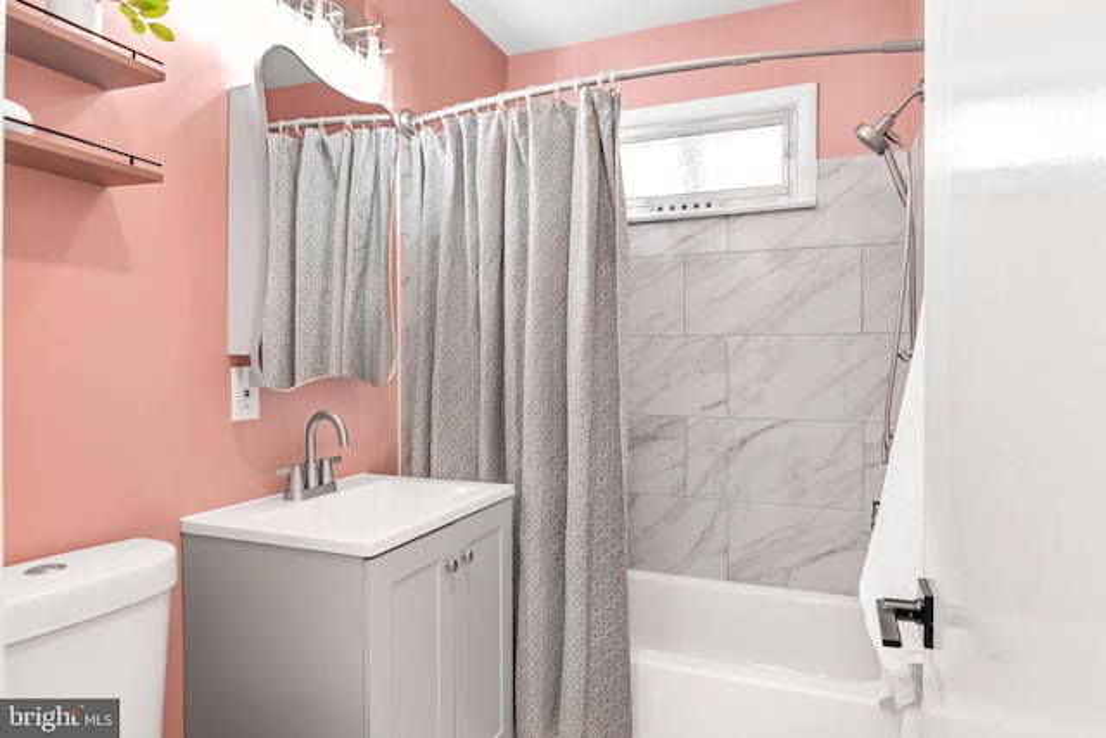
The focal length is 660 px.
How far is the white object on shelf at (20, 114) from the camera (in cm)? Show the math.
Edge pixels: (3, 99), (32, 134)
True size ≈ 7.5 cm
Apparent size = √((32 - 3)² + (134 - 99)²) = 45 px
Distance = focal length · true size / apparent size = 660 · 7.5 / 45 = 110.0 cm
